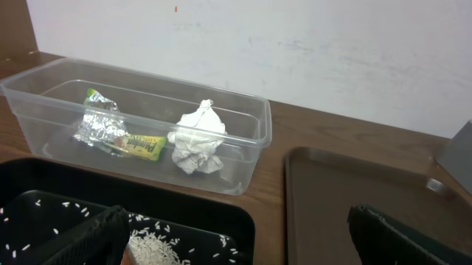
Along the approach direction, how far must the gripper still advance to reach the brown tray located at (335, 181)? approximately 241mm
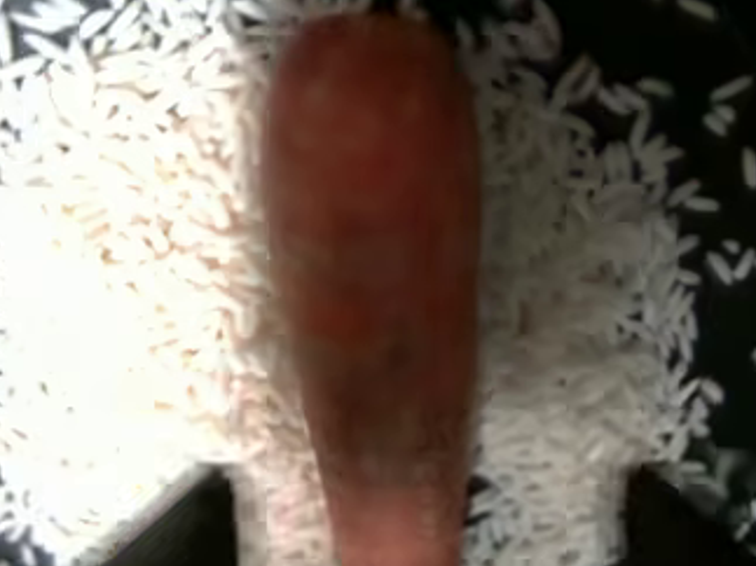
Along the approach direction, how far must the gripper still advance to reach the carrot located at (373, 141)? approximately 7mm
